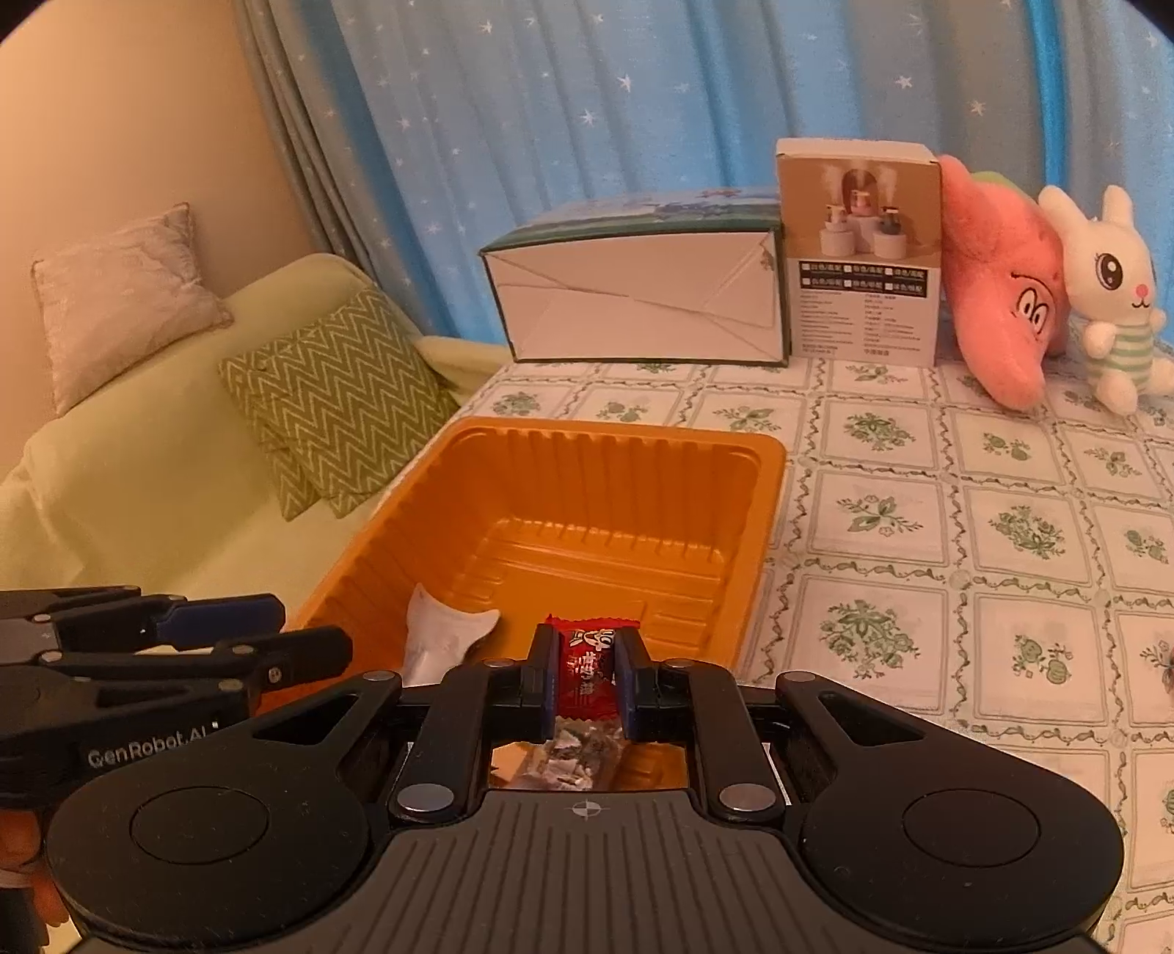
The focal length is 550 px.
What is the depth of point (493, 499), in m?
0.365
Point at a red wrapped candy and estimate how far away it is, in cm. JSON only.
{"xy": [588, 672], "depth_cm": 12.2}
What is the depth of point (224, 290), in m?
1.095
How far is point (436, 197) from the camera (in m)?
1.009
